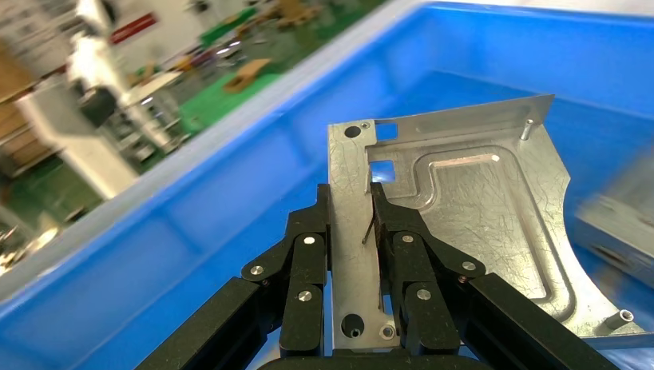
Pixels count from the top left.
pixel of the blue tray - (187, 223)
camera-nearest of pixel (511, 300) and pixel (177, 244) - Pixel (511, 300).
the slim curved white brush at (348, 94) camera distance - Not in this picture.
